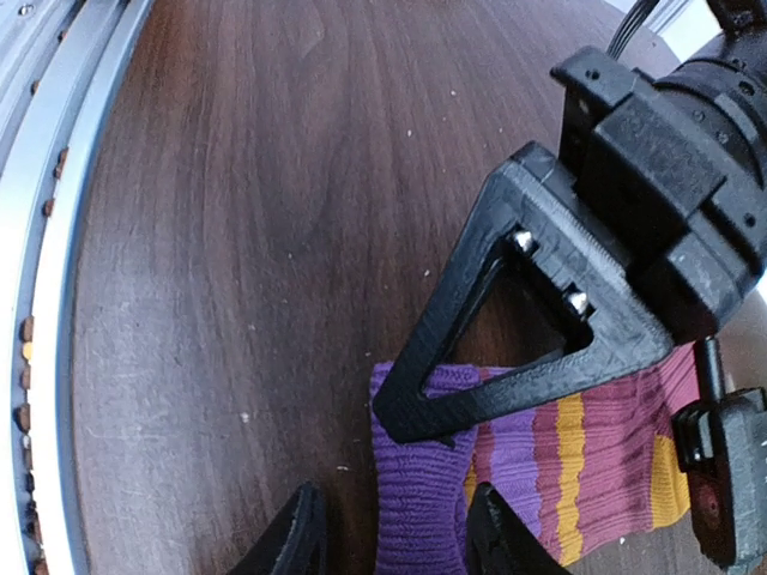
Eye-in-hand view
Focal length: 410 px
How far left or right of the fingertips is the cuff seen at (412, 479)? Close to 0.5 cm right.
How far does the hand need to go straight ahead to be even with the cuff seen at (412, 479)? About 1.3 cm, forward only.
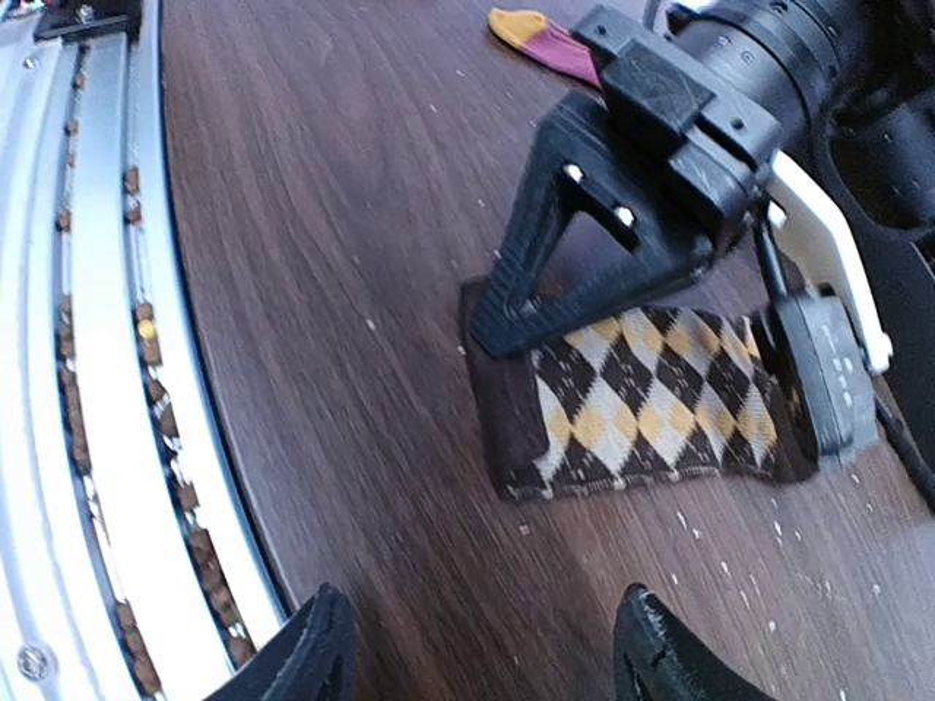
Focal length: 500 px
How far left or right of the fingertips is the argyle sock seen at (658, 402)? Close to 6.9 cm right.
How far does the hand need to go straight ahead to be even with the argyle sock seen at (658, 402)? About 9.7 cm, forward only.
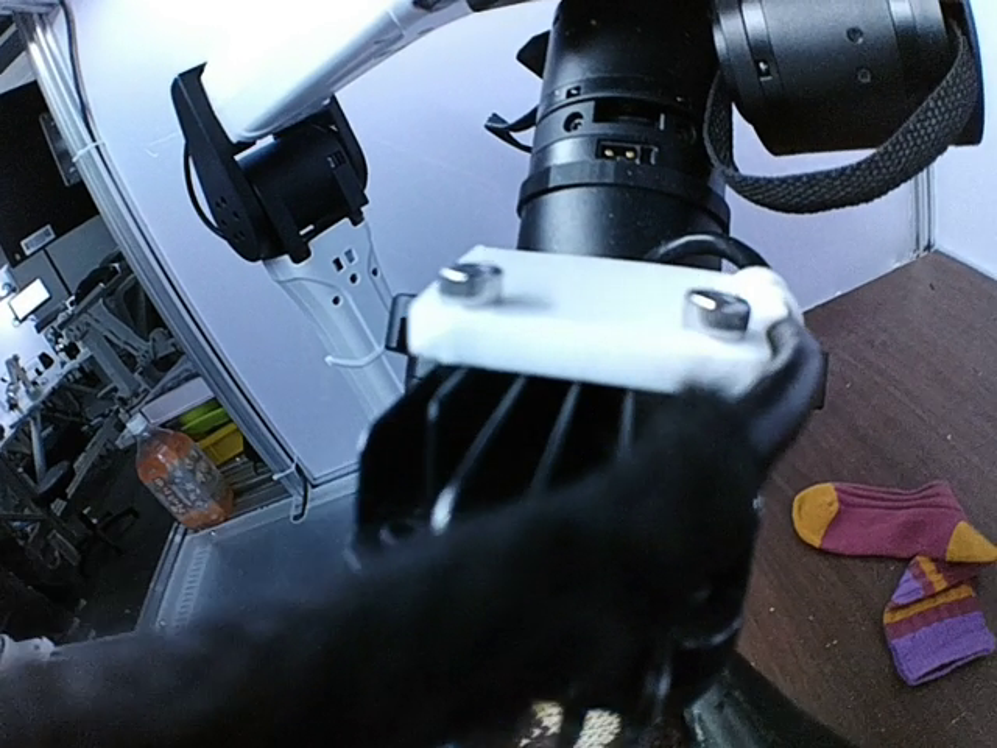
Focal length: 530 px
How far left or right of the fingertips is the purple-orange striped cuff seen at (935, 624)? Close to 30.9 cm right.
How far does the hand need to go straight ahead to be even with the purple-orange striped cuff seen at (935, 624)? About 10.6 cm, forward only.
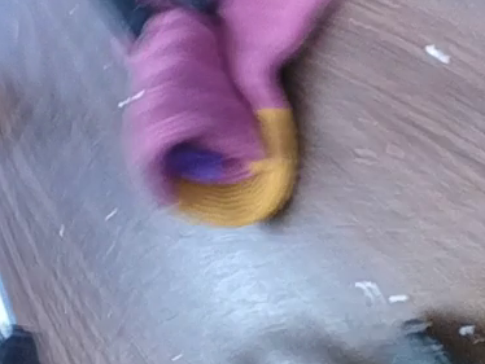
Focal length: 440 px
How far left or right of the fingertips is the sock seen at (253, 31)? Close to 1.5 cm right.
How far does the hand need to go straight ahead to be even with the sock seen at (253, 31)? About 9.0 cm, forward only.
